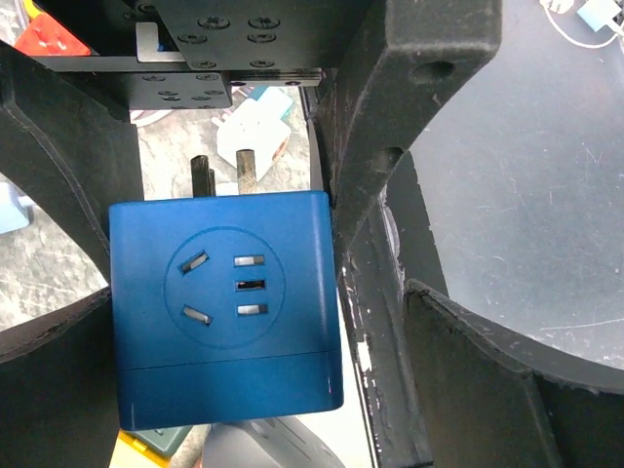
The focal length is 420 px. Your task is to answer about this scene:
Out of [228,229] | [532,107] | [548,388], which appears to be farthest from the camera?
[532,107]

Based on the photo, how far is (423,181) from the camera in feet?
1.698

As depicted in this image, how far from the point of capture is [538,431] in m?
0.067

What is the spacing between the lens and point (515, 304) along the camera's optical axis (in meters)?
0.502

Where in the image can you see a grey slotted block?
[271, 449]

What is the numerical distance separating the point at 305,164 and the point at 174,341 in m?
0.408

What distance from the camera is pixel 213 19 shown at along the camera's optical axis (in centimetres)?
8.4

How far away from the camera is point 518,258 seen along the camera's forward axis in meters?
0.519

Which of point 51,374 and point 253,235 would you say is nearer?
point 51,374

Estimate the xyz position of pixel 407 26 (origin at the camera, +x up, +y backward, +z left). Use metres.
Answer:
(0.033, -0.068, -0.015)

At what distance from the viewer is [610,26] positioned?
640 mm

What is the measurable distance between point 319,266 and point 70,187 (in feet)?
0.218

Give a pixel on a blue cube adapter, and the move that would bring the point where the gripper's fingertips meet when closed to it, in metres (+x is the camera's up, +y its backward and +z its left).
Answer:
[223,312], offset (-0.001, 0.044, 0.009)

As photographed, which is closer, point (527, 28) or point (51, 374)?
point (51, 374)

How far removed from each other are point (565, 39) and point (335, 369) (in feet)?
2.338

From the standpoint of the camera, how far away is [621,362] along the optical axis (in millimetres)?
515

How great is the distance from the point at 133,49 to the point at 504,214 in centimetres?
50.6

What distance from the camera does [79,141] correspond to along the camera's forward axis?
107 mm

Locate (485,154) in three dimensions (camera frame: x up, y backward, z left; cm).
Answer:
(10.2, -54.8, -22.1)
